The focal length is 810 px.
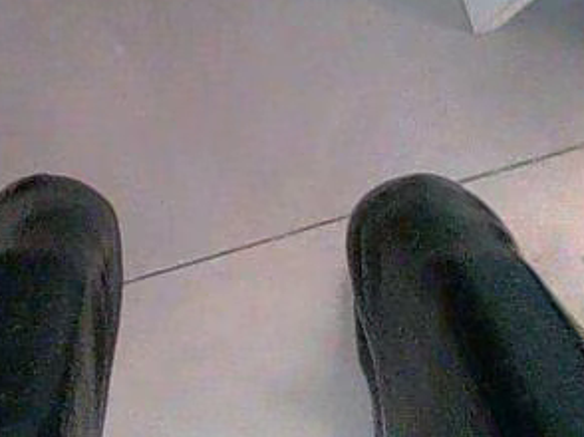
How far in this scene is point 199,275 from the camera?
674 mm

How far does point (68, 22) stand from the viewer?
2.166ft

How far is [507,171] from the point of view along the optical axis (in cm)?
64.8

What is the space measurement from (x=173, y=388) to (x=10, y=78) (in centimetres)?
30.0

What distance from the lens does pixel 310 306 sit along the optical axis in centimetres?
66.7

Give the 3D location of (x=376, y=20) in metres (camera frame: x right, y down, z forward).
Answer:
(0.065, -0.156, 0.643)

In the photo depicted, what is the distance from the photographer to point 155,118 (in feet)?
2.178

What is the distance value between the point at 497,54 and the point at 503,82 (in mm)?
22

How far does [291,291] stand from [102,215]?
0.577 meters

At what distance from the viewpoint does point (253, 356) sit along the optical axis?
676 millimetres

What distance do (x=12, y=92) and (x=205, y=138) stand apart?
6.85 inches

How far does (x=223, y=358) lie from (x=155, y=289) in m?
0.081

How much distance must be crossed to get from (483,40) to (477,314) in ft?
1.963

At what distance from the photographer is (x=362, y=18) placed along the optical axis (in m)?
0.643

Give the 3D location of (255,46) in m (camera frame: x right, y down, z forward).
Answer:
(-0.031, -0.140, 0.651)

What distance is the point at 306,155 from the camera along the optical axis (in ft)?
2.155

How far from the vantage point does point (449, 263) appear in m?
0.079

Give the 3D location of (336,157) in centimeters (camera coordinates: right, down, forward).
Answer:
(3.4, -4.9, 65.5)
